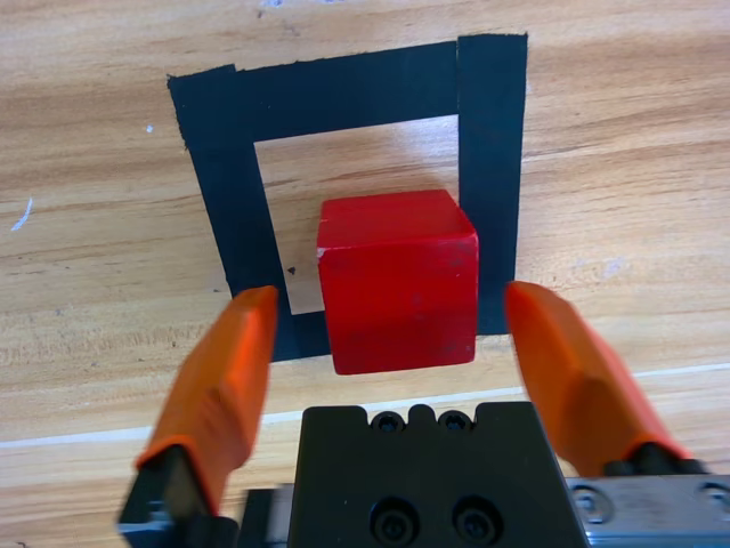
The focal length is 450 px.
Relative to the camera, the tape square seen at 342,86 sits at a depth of 129 millimetres.
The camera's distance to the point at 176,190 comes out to 142 millimetres.
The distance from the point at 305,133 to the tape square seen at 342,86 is 18 millimetres.
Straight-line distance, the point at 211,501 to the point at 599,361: 84 millimetres.
